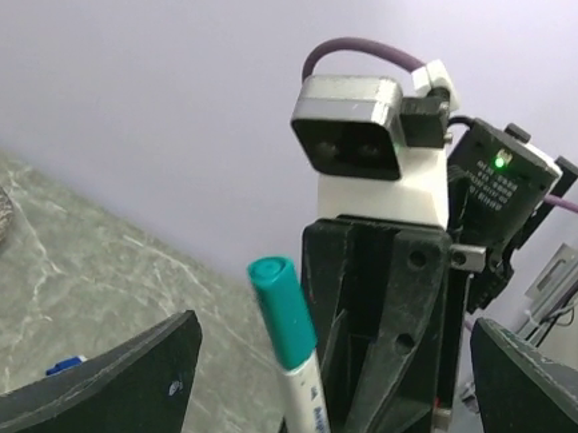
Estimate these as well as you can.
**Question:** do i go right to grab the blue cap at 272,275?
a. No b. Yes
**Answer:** a. No

